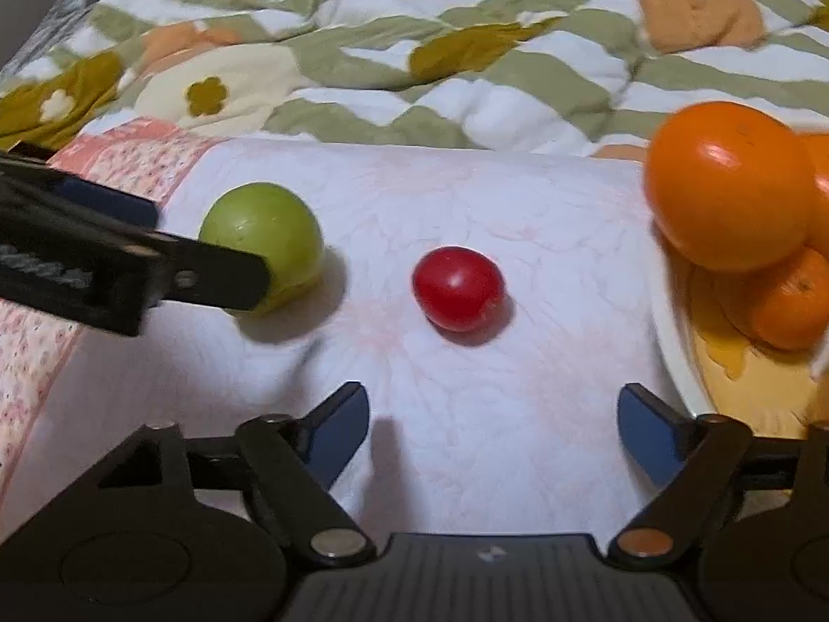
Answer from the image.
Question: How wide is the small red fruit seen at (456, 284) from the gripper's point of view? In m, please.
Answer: about 0.034 m

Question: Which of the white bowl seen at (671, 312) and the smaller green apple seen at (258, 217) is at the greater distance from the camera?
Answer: the smaller green apple

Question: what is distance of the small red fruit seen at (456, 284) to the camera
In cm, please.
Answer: about 18.3 cm

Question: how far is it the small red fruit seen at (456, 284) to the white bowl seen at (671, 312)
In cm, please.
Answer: about 7.4 cm

